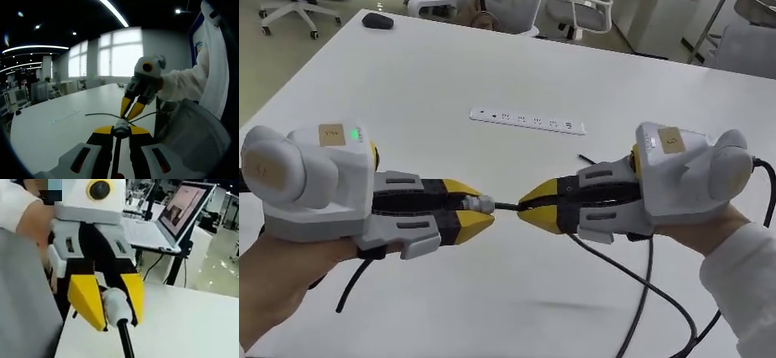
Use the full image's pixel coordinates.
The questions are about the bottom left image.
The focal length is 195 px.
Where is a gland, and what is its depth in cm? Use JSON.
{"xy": [115, 306], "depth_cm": 14.1}
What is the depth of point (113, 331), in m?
0.44
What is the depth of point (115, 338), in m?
0.42
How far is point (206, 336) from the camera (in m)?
0.50
